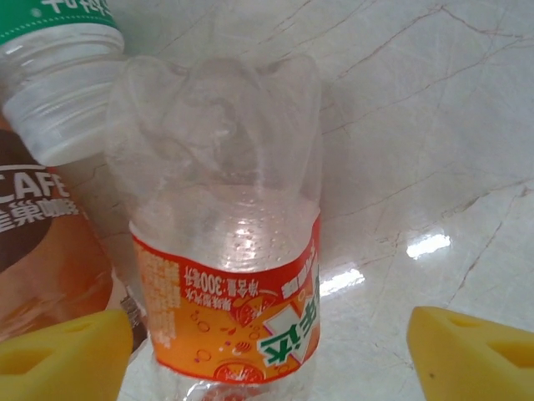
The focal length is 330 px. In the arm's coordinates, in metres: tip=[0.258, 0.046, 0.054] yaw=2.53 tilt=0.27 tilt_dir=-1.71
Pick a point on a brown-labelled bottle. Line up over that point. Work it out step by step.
Brown-labelled bottle: at (41, 242)
Where the gripper would land: (268, 325)
Error right in the image: about -0.070 m
Error up in the image: about 0.021 m
Image right, in the arm's axes = (cos(yaw), sin(yaw)) = (cos(2.53), sin(2.53)) = (-0.819, 0.574)
Image up, in the arm's axes = (-sin(yaw), cos(yaw)) = (-0.574, -0.819)
Move = error right * image right + error up * image up = -0.070 * (-0.819, 0.574) + 0.021 * (-0.574, -0.819) = (0.045, -0.057) m
Target = tip + move = (0.258, 0.046) + (0.045, -0.057) = (0.303, -0.011) m
Distance to move = sqrt(0.045^2 + (-0.057)^2) = 0.073 m
Lined up before the move (within 0.02 m)? 0.073 >= 0.02, so no
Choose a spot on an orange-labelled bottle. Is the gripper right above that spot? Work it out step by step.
Orange-labelled bottle: at (229, 284)
Where the gripper would land: (268, 325)
Error right in the image: about -0.008 m
Error up in the image: about 0.018 m
Image right, in the arm's axes = (cos(yaw), sin(yaw)) = (cos(2.53), sin(2.53)) = (-0.819, 0.574)
Image up, in the arm's axes = (-sin(yaw), cos(yaw)) = (-0.574, -0.819)
Move = error right * image right + error up * image up = -0.008 * (-0.819, 0.574) + 0.018 * (-0.574, -0.819) = (-0.004, -0.019) m
Target = tip + move = (0.258, 0.046) + (-0.004, -0.019) = (0.254, 0.027) m
Distance to move = sqrt((-0.004)^2 + (-0.019)^2) = 0.019 m
Lined up (within 0.02 m)? 0.019 < 0.02, so yes
